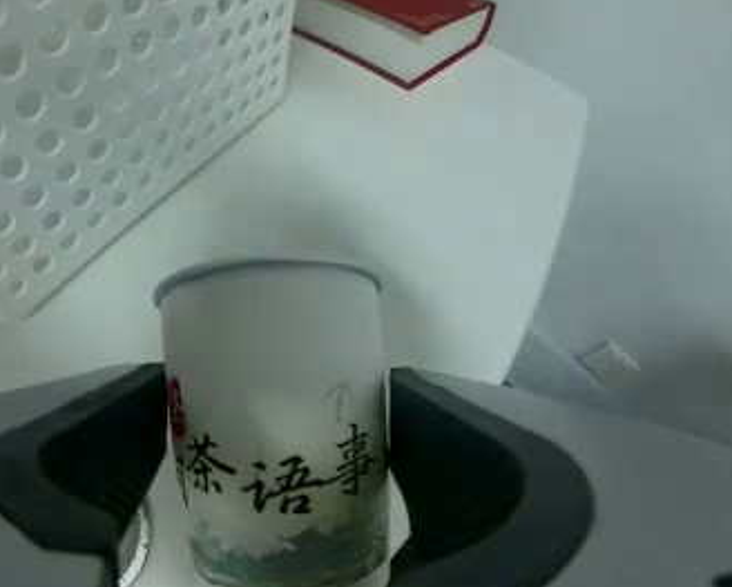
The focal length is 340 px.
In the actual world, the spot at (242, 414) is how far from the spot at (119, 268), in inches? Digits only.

4.4

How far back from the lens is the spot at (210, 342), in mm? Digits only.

67

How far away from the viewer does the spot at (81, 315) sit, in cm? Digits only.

11.7

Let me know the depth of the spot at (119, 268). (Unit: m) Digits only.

0.130

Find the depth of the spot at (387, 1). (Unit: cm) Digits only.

21.7

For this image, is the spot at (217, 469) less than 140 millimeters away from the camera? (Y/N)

Y

